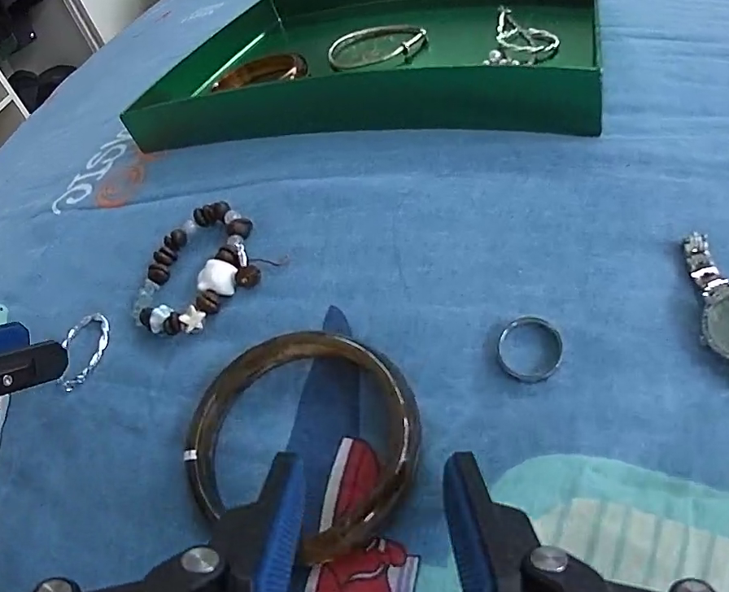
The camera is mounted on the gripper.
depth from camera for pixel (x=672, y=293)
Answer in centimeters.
Close to 14.1 centimeters.
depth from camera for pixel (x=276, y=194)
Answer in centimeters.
23.0 centimeters from the camera.
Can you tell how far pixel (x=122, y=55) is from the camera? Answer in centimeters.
The depth is 65.9 centimeters.
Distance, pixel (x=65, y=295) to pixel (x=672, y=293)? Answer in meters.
Roughly 0.294 meters.
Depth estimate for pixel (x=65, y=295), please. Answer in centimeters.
Looks like 25.2 centimeters.
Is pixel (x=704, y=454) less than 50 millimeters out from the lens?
No.
